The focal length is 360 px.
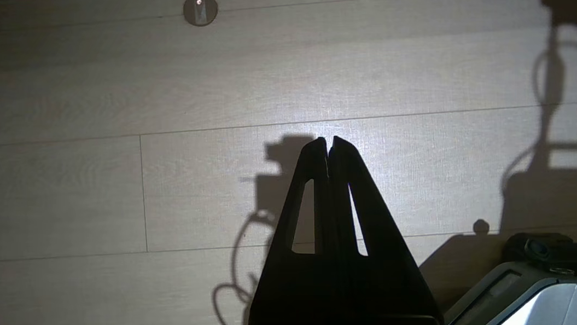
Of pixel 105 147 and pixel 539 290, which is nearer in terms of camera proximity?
pixel 539 290

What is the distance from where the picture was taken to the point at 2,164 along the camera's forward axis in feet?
2.038

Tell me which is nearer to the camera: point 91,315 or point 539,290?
point 539,290

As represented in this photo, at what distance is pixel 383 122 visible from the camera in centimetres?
58.1

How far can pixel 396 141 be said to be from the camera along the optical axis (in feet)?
1.900

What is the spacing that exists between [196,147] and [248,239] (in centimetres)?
17.4

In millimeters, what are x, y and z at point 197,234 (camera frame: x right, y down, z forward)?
(-151, 119, 597)

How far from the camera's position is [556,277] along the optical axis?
1.072 ft

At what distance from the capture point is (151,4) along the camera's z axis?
60.3 cm

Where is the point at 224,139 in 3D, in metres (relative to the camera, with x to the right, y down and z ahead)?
(-0.105, -0.038, 0.595)

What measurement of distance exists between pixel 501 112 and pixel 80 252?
2.415ft

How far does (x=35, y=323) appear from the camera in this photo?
61.5 cm

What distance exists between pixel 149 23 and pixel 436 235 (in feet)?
1.938

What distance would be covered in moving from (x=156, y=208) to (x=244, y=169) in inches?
6.37

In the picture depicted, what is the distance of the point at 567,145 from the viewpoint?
22.05 inches

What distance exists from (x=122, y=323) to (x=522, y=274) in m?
0.595

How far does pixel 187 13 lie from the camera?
600mm

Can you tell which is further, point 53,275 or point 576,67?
point 53,275

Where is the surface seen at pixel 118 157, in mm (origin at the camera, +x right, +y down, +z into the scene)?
(-285, -8, 606)

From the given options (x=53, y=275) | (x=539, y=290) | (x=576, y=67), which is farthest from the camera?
(x=53, y=275)

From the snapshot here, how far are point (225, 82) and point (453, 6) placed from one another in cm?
39.2

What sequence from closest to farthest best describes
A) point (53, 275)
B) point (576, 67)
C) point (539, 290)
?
point (539, 290), point (576, 67), point (53, 275)

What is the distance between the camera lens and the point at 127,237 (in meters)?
0.605
